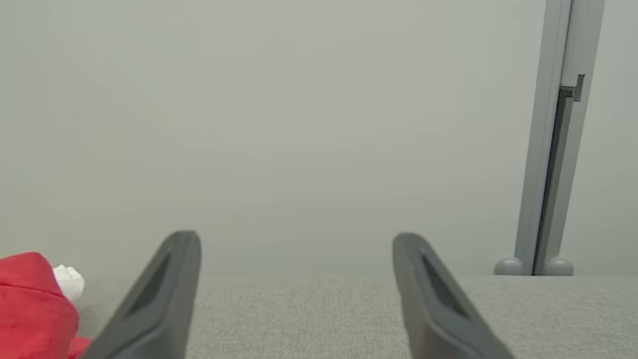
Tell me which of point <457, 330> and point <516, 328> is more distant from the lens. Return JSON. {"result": "point <516, 328>"}
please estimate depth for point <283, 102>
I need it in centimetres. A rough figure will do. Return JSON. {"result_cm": 70}
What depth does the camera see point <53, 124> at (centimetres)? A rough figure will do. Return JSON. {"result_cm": 74}
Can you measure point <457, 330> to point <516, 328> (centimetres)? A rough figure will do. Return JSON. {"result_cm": 33}
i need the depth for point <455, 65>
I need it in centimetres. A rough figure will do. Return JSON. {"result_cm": 67}
